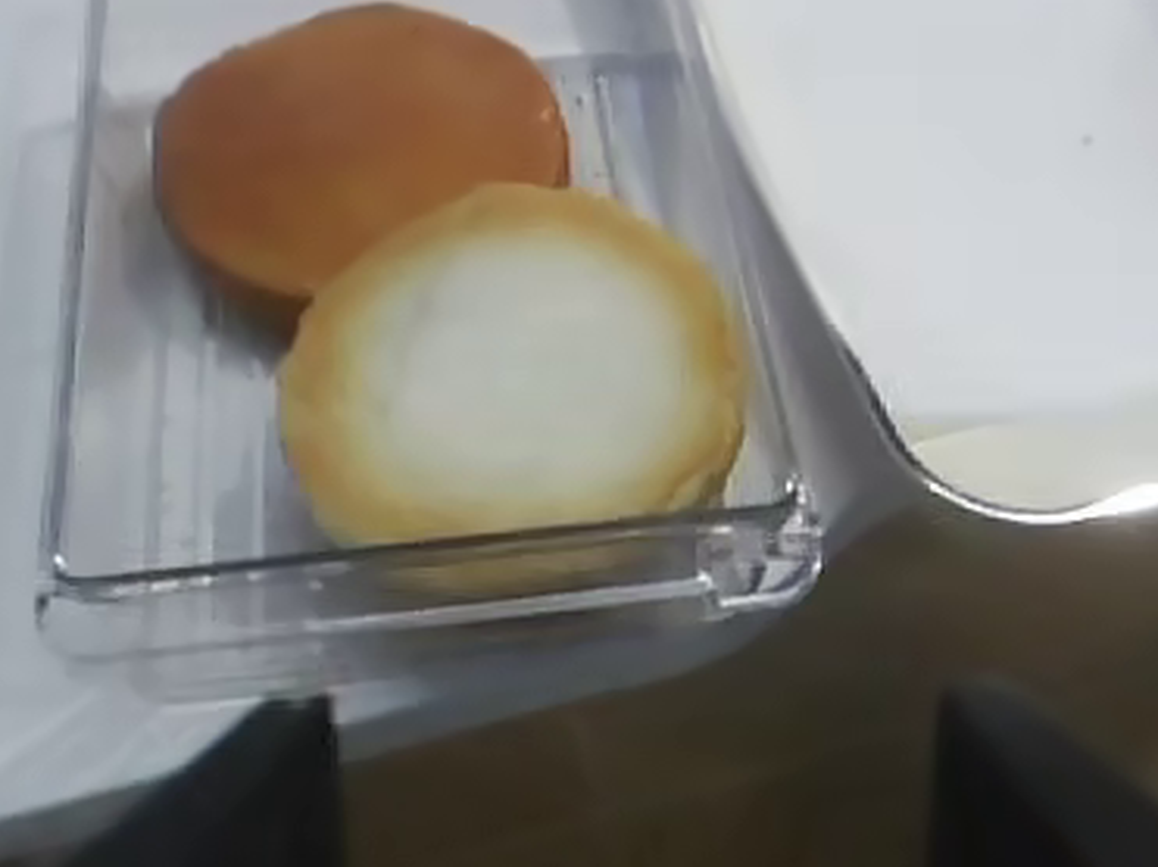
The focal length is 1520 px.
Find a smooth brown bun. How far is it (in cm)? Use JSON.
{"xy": [360, 138], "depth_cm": 35.4}
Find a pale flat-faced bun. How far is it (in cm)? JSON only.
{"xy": [513, 363], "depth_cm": 30.3}
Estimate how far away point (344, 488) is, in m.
0.293
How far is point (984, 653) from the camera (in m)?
1.233
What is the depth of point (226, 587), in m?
0.288
